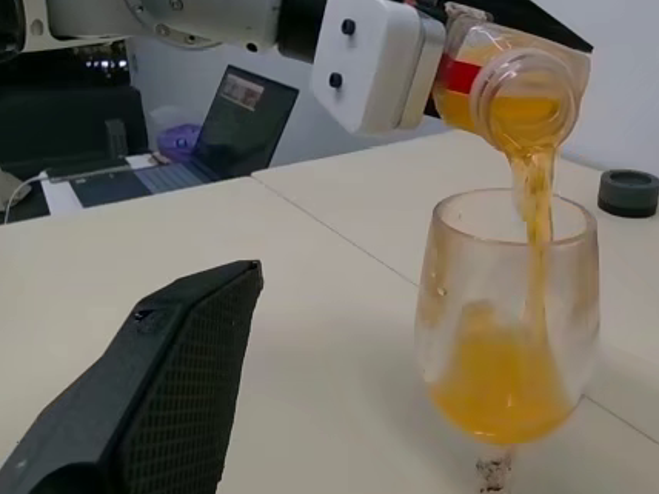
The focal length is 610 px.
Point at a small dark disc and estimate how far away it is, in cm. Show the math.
Pixel: (632, 191)
Edge pixels: (600, 189), (658, 198)
Apparent size = √((658 - 600)² + (198 - 189)²) = 59 px
True size ≈ 6.1 cm
Depth = focal length · true size / apparent size = 610 · 6.1 / 59 = 63.1 cm
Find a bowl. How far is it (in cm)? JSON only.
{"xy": [502, 391], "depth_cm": 22.3}
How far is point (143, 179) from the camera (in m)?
1.046
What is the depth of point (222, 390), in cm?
8.2
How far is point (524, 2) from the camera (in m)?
0.269
